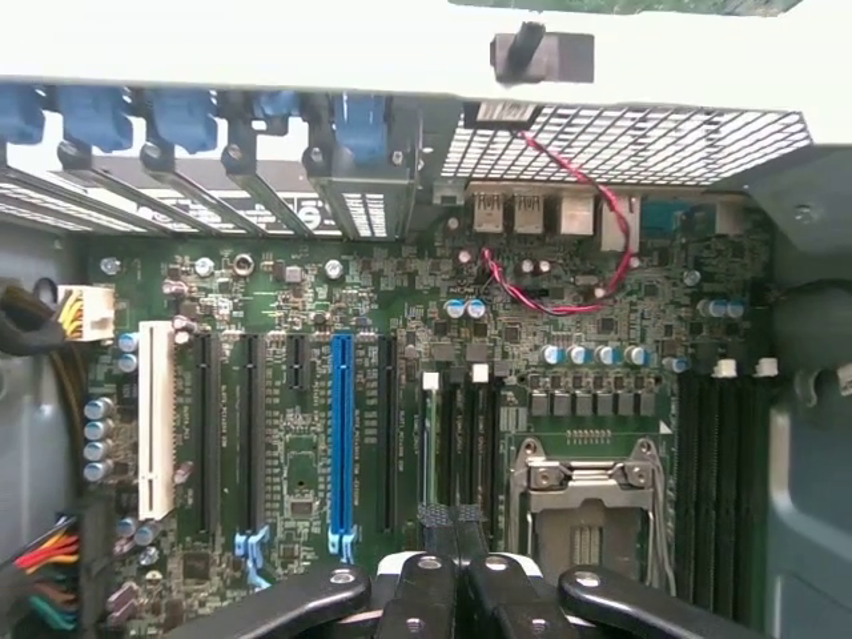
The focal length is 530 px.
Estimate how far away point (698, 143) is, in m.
0.163
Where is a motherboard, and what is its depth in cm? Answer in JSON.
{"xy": [300, 393], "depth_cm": 24.4}
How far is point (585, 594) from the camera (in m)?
0.087
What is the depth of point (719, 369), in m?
0.239
